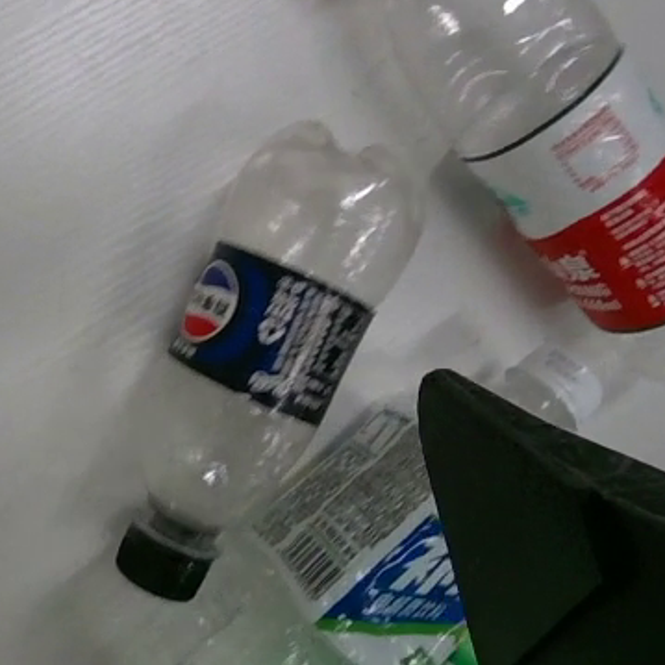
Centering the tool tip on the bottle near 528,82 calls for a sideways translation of 10.4 cm right.
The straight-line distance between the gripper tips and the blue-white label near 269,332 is 6.5 cm.
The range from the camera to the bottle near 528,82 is 23.5 cm.
